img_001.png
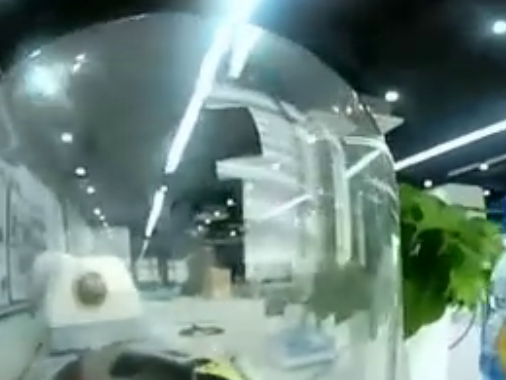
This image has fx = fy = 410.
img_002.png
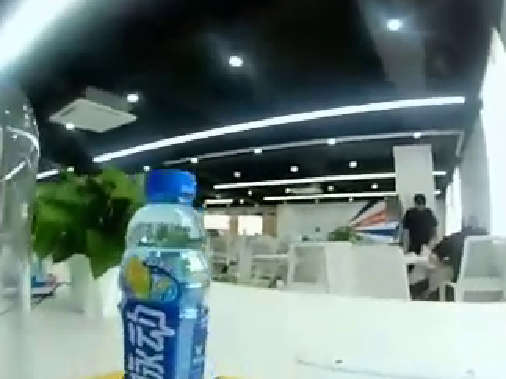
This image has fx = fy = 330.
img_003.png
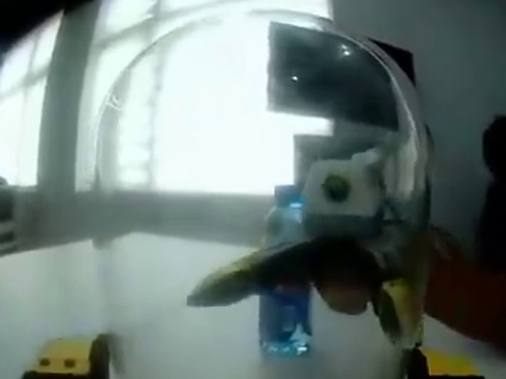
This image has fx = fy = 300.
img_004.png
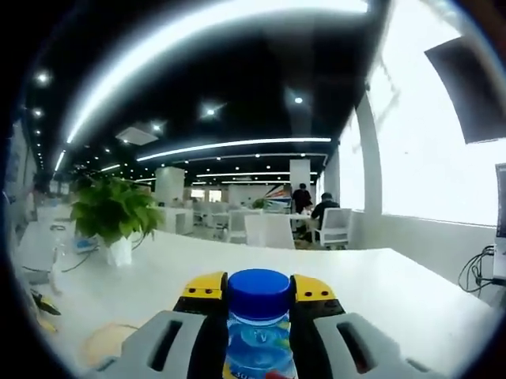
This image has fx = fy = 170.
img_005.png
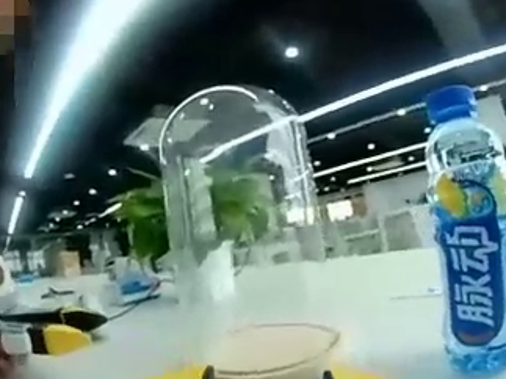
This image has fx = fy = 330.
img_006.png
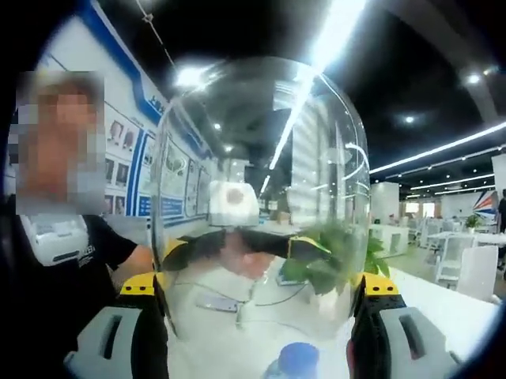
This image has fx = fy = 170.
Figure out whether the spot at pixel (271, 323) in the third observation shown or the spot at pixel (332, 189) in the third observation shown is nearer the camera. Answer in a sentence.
The spot at pixel (332, 189) in the third observation shown is nearer the lens.
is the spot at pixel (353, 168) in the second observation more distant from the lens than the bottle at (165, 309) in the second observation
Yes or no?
yes
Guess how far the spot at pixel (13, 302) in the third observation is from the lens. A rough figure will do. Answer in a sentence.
Its depth is about 0.4 m.
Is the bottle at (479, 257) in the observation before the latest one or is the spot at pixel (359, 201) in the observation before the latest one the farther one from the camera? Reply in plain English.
The spot at pixel (359, 201) in the observation before the latest one, by depth.
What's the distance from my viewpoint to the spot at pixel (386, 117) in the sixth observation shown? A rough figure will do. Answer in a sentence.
I'd say 2.0 m.
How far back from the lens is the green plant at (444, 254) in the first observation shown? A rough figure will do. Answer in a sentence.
That's 0.5 m.
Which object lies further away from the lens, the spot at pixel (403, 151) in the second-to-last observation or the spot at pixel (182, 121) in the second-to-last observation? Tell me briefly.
Probably the spot at pixel (403, 151) in the second-to-last observation.
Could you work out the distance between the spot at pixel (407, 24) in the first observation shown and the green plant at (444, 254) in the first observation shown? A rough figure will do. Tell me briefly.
Around 2.8 m, point to point.
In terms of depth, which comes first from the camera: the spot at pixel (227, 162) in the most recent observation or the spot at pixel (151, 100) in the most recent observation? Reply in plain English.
The spot at pixel (227, 162) in the most recent observation, I think.
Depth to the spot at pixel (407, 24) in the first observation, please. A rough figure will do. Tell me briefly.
2.8 m or so.
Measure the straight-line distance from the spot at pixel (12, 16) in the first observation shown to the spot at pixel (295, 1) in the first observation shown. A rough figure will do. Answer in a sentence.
It comes to 2.0 m.
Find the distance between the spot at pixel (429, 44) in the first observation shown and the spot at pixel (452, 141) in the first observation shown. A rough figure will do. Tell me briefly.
Roughly 1.7 m.
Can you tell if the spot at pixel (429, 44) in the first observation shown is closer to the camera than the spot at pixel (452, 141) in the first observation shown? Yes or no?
yes
